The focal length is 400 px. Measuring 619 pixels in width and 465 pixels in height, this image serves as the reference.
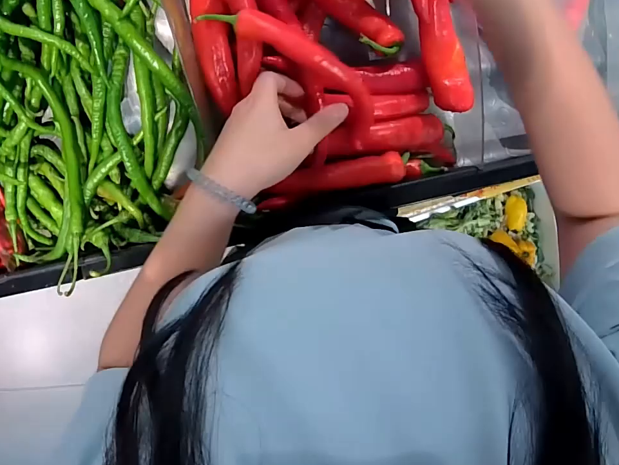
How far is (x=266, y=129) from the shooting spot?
29.9 centimetres

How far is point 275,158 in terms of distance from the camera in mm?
297

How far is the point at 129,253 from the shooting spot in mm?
409

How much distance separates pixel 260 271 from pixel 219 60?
237 mm

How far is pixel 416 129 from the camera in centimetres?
40.8

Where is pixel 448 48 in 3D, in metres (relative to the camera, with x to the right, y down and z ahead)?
(0.145, -0.180, 0.349)

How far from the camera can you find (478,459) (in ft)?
0.459

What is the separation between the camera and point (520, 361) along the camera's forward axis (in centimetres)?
16.5

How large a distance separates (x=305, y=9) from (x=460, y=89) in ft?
0.573

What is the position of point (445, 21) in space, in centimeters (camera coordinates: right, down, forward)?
(14.3, -20.5, 33.6)

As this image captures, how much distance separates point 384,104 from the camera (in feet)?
1.268

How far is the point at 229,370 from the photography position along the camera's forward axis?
0.186 meters

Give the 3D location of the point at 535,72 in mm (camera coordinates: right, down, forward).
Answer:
(138, -93, 194)

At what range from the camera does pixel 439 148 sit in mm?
457
